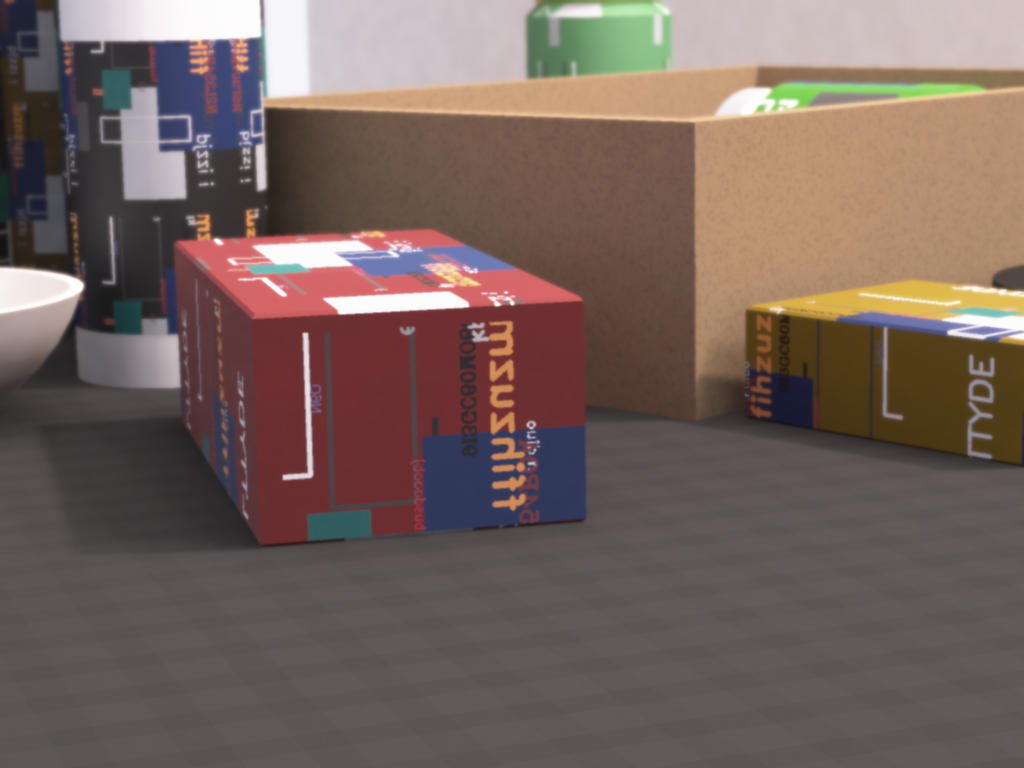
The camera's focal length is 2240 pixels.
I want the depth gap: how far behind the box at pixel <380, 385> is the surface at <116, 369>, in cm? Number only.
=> 18.2
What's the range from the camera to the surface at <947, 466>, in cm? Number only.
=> 50.8
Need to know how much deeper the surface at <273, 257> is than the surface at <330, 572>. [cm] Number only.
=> 10.2
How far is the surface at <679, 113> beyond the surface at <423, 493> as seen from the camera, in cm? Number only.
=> 40.4
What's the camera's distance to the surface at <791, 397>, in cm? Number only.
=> 55.4
